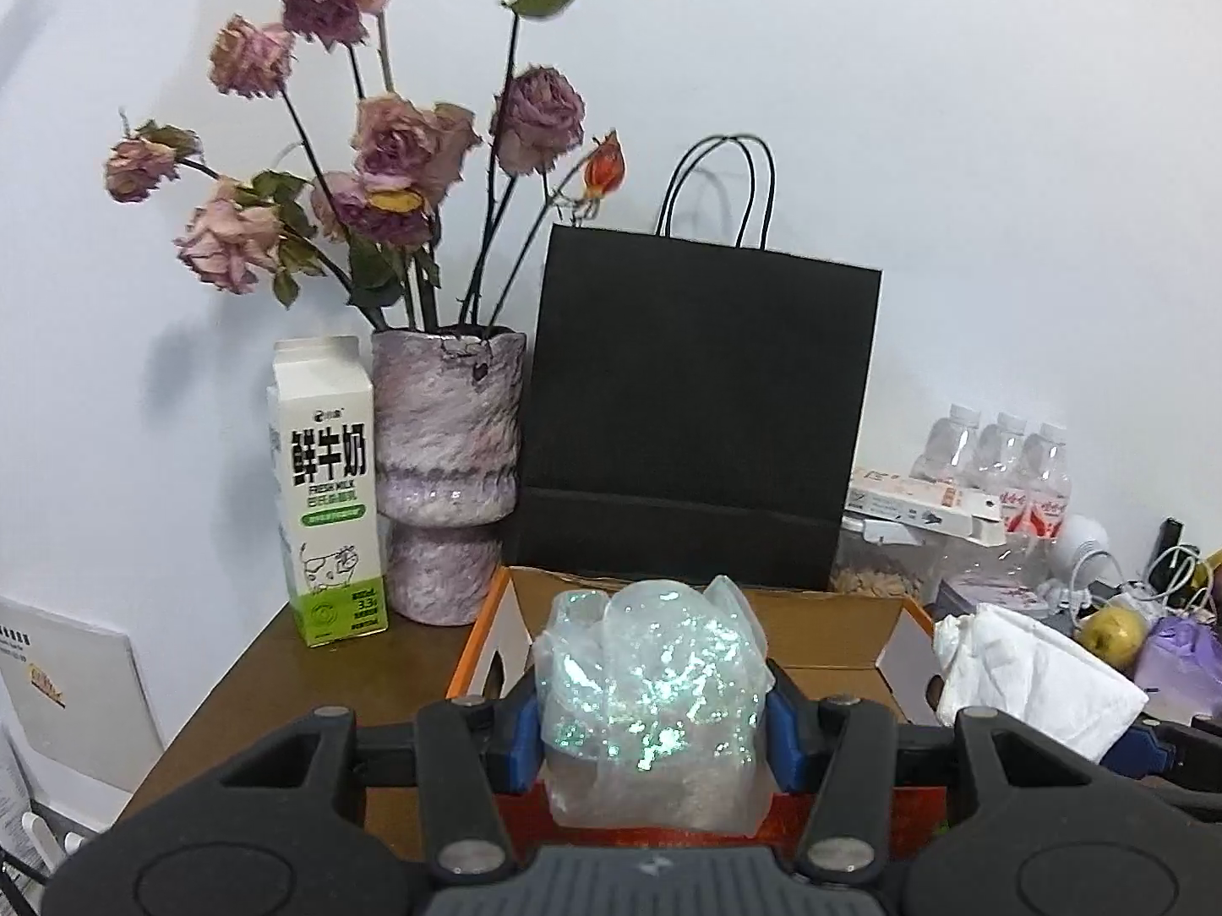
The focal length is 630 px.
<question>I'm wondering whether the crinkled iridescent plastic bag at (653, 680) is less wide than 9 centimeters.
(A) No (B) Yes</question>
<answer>B</answer>
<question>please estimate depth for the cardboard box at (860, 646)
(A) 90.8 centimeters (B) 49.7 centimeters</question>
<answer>B</answer>
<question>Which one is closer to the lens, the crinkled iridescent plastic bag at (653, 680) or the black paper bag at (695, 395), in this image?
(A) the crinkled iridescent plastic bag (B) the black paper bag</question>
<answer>A</answer>
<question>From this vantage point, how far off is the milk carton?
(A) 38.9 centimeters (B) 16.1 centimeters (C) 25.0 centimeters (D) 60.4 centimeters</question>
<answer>A</answer>
